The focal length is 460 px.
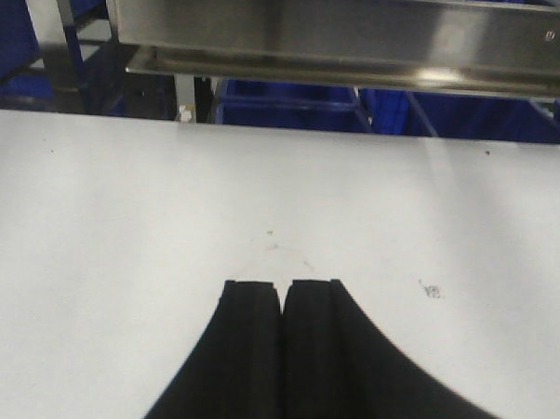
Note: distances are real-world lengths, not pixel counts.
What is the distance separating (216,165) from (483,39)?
0.31 metres

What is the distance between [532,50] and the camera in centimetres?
48.3

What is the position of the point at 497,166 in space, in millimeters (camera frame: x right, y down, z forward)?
(263, -52, 556)

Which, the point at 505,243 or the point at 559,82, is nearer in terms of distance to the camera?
the point at 505,243

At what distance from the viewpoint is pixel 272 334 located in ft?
0.31

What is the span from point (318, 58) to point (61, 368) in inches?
15.15

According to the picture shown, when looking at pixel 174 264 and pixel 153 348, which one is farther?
pixel 174 264

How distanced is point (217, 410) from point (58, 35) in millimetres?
622

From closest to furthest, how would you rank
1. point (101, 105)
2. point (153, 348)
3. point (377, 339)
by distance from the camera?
point (377, 339), point (153, 348), point (101, 105)

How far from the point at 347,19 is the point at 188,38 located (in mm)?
163

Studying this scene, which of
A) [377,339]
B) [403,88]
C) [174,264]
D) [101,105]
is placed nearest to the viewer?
[377,339]

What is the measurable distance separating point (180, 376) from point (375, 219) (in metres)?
0.41

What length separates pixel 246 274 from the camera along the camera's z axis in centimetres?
41.6

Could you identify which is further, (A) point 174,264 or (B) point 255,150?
(B) point 255,150

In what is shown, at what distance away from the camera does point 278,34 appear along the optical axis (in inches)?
18.34

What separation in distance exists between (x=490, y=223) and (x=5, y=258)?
1.544ft

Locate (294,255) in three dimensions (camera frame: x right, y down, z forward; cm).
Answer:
(1.4, 4.4, 43.4)

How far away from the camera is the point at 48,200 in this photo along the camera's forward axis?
452 millimetres

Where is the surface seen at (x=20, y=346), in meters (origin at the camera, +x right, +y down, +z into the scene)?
(-0.197, 0.104, 0.356)

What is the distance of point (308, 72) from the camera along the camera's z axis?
50.8 centimetres

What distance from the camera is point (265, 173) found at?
19.86 inches

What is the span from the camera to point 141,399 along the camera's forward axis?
34.1 centimetres

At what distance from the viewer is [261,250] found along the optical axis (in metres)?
0.43
